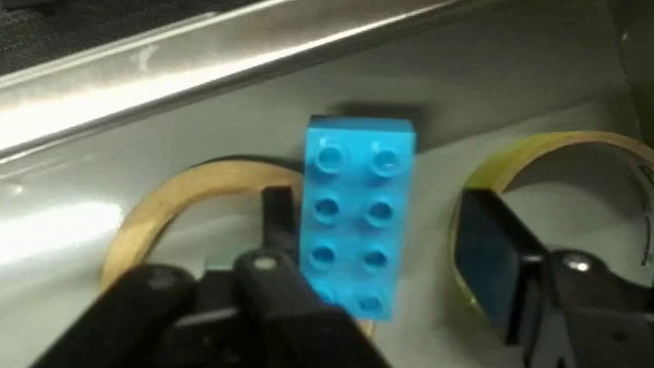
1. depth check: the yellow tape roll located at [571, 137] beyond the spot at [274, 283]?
yep
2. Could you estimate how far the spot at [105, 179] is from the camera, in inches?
9.1 inches
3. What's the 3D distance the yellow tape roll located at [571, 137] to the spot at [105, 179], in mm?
162 millimetres
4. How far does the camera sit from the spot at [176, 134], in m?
0.232 metres
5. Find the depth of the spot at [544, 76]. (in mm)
247 millimetres
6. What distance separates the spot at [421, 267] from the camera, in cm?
25.0 centimetres
